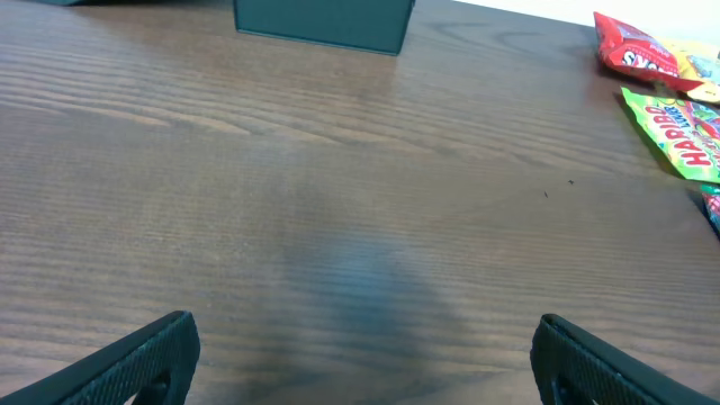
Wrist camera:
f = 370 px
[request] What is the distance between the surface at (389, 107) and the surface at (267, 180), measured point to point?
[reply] Best guess: 14.9 cm.
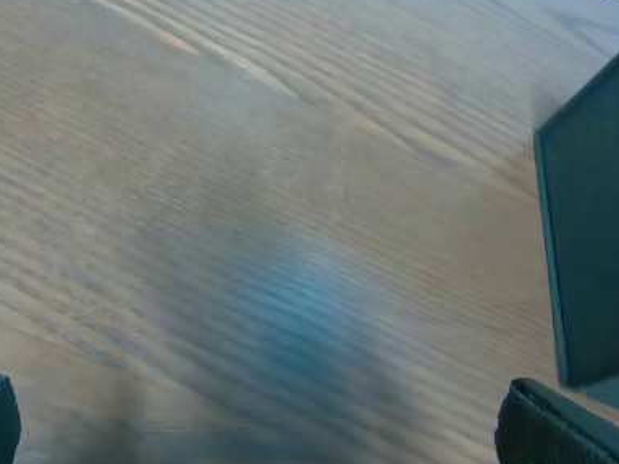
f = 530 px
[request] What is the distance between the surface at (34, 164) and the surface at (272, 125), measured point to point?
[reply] Best guess: 12.4 cm.
